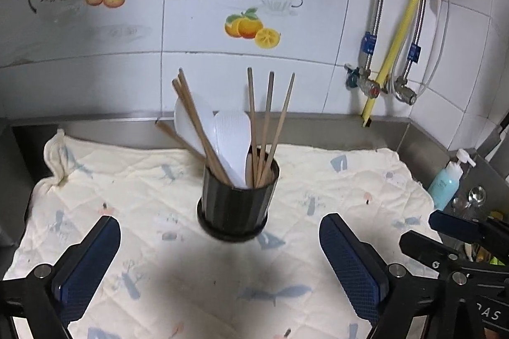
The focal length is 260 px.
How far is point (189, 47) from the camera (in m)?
0.396
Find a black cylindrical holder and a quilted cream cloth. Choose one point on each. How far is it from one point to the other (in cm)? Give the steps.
Black cylindrical holder: at (230, 214), depth ≈ 33.6 cm
Quilted cream cloth: at (186, 311), depth ≈ 26.5 cm
Difference across the image ≈ 12.5 cm
Depth difference = 33.6 − 26.5 = 7.1 cm
Distance = √(difference across the image² + depth difference²) = √(12.5² + 7.1²) = 14.4 cm
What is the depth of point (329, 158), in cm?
51.5
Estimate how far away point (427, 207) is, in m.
0.401
